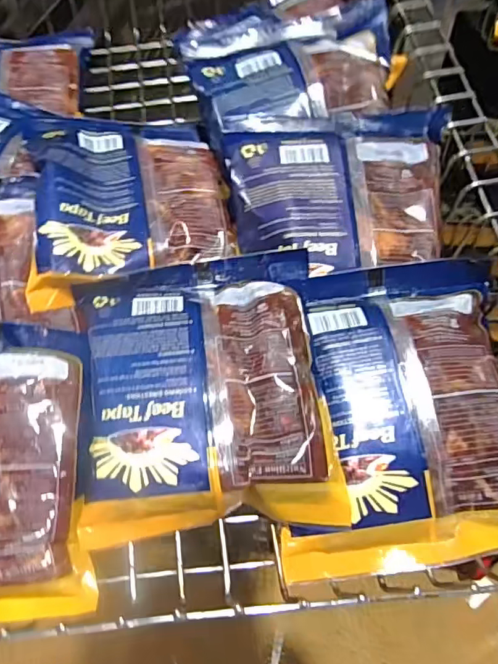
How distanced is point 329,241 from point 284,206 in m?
0.04

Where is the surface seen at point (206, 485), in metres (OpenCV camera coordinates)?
(-0.023, 0.080, 0.242)

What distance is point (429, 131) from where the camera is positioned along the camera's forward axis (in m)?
0.37

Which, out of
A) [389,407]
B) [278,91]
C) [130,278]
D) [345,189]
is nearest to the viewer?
[389,407]

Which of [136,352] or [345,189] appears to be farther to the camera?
[345,189]

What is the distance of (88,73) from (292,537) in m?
0.42

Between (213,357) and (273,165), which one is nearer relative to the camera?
(213,357)

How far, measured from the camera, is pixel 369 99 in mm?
385

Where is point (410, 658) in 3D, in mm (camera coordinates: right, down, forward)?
(404, 838, 1214)

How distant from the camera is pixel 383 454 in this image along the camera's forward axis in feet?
0.84

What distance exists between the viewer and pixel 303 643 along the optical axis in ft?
4.06

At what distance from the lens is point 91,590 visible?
0.23m

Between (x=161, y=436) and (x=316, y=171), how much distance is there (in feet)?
0.66

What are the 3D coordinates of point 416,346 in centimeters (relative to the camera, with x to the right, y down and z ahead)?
(8.8, 1.1, 28.5)

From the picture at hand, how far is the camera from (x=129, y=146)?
1.207 feet

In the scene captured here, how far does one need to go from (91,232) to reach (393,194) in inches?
7.69

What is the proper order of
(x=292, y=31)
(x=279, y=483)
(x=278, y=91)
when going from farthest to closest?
1. (x=292, y=31)
2. (x=278, y=91)
3. (x=279, y=483)

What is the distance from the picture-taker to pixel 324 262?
0.32 m

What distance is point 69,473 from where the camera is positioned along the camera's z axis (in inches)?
9.59

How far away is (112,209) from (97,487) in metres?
0.18

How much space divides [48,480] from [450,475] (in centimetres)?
20.7

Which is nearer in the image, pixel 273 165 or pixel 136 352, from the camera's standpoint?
pixel 136 352

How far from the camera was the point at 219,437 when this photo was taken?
0.25m
